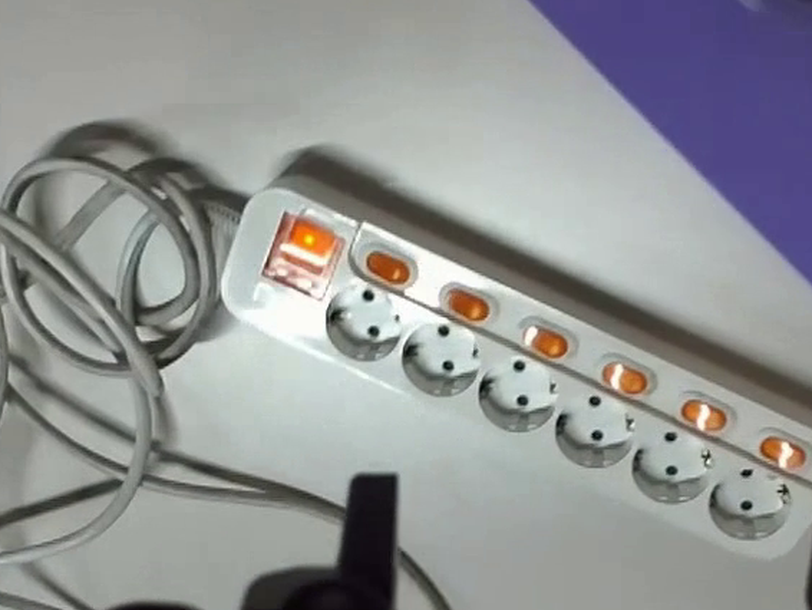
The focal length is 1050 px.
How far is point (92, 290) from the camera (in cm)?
55.8
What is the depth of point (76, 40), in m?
0.53
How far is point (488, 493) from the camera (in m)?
0.58
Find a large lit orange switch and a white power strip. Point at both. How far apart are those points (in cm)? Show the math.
Large lit orange switch: at (303, 253), depth: about 50.9 cm
White power strip: at (558, 379), depth: about 51.1 cm
Gap across the image: about 13.8 cm
Depth gap = 51.1 - 50.9 = 0.2 cm
Total distance = sqrt(gap across the image^2 + depth gap^2) = sqrt(13.8^2 + 0.2^2) = 13.8 cm
